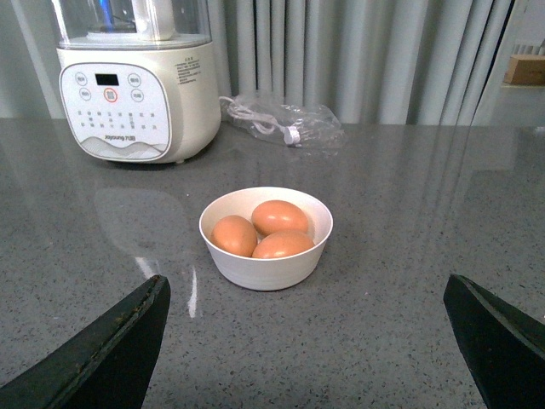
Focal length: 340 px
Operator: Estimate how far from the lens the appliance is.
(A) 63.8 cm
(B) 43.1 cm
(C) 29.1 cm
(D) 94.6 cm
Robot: B
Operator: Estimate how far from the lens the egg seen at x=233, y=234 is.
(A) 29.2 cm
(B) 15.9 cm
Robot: A
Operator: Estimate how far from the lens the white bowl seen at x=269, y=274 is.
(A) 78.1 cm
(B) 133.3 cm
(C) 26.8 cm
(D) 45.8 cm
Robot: C
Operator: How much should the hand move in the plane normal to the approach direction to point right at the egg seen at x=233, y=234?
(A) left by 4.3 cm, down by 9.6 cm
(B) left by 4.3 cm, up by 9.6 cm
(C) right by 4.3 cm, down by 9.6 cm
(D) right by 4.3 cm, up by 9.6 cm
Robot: A
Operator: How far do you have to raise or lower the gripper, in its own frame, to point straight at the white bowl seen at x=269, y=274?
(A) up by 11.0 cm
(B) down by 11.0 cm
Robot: B
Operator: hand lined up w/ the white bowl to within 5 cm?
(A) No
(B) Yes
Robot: A
